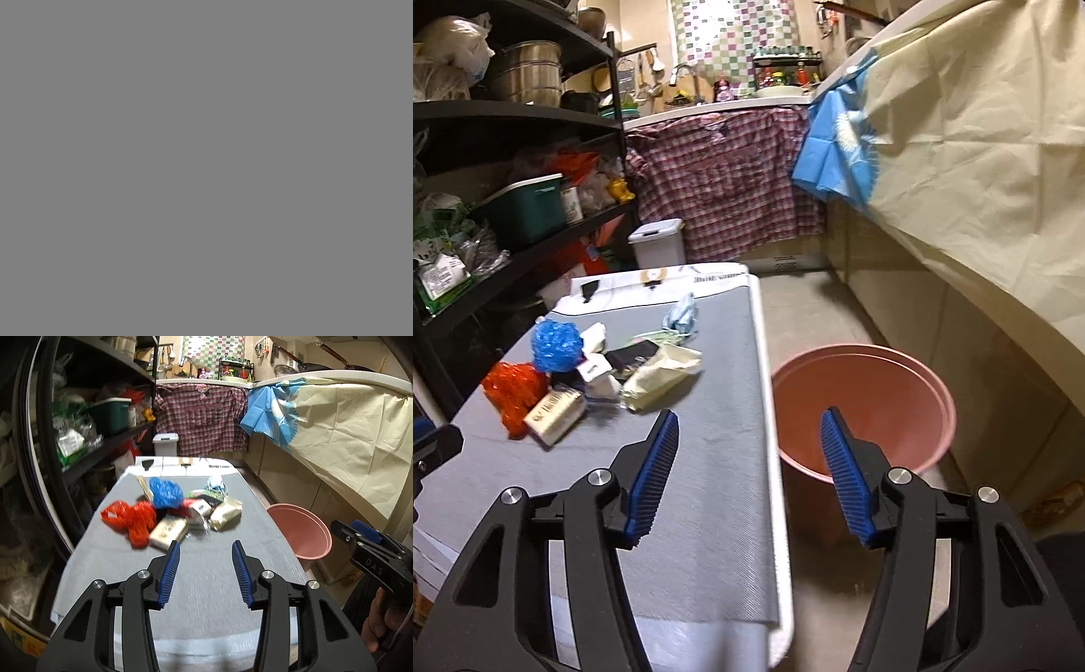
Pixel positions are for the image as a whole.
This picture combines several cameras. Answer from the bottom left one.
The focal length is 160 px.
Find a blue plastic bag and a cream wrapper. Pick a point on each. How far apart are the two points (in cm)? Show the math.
Blue plastic bag: at (167, 493), depth ≈ 32.0 cm
Cream wrapper: at (225, 512), depth ≈ 34.6 cm
Gap in the image plane ≈ 13.0 cm
Depth gap = 34.6 - 32.0 = 2.6 cm
Total distance = √(gap in the image plane² + depth gap²) = √(13.0² + 2.6²) = 13.3 cm
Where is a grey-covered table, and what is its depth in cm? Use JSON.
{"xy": [219, 594], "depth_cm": 22.4}
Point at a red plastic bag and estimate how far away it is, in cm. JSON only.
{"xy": [131, 521], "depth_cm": 28.7}
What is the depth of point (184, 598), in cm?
21.5
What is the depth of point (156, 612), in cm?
18.8
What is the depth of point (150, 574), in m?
0.076
